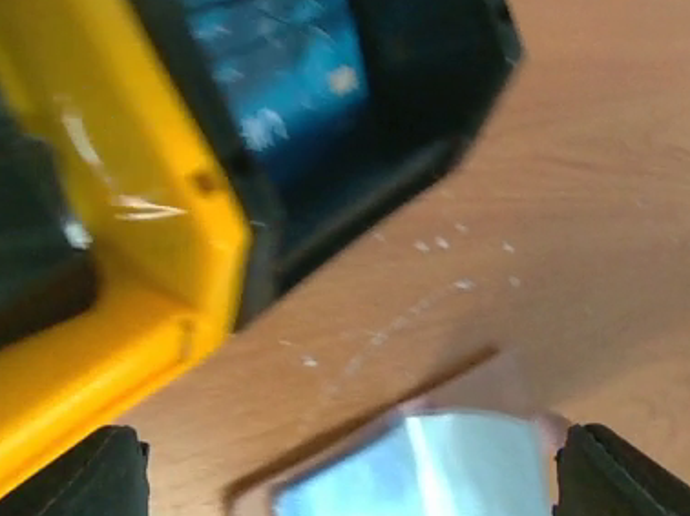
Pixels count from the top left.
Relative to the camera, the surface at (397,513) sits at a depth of 317 millimeters.
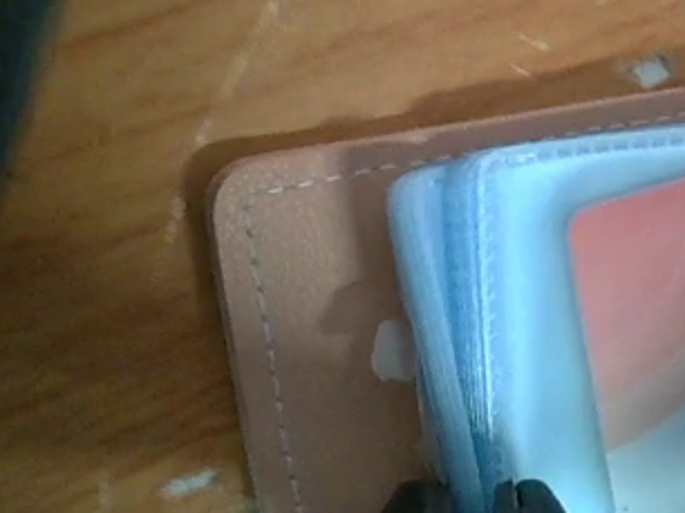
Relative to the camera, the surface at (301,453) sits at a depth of 96 millimeters.
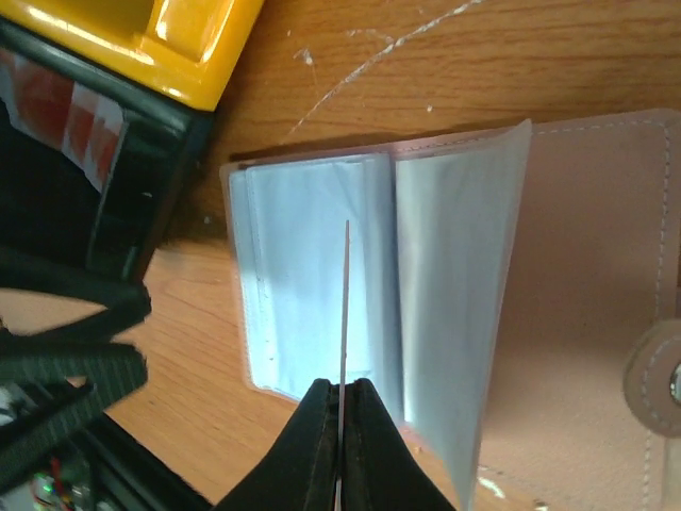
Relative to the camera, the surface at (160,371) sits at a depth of 259 millimeters.
